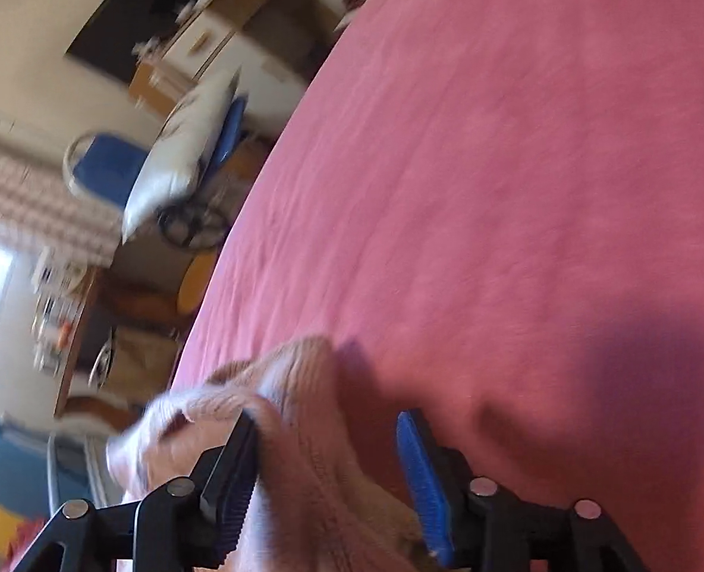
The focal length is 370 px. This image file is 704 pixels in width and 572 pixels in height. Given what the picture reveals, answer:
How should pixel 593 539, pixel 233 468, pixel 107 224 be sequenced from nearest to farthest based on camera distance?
pixel 593 539, pixel 233 468, pixel 107 224

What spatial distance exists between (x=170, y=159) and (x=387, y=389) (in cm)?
77.7

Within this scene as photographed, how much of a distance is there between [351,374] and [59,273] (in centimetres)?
134.4

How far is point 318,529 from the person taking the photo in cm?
11.3

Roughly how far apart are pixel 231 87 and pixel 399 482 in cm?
98.4

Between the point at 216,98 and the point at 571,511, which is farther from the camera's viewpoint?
the point at 216,98

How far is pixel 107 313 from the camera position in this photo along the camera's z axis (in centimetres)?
110.4

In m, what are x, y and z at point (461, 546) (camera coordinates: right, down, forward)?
(0.024, 0.054, 0.060)

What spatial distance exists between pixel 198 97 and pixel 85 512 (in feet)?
3.254

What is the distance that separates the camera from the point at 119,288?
3.605ft

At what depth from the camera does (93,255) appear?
111.3 cm

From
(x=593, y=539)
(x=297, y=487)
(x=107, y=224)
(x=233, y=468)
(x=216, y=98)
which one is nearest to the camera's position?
(x=593, y=539)

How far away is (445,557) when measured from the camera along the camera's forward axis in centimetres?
6.1

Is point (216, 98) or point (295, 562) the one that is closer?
point (295, 562)

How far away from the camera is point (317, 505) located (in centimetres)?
11.7

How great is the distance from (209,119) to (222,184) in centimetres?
16.8

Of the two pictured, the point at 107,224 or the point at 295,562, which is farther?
the point at 107,224

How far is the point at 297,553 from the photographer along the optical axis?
0.342 feet

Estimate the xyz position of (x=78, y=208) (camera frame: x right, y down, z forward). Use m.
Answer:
(-1.031, -0.324, 1.082)

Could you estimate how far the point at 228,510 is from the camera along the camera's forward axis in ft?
0.233

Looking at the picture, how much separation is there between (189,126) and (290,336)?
71.6 centimetres

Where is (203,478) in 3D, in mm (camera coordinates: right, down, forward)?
(-37, 48, 77)

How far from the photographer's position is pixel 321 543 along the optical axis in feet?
0.357
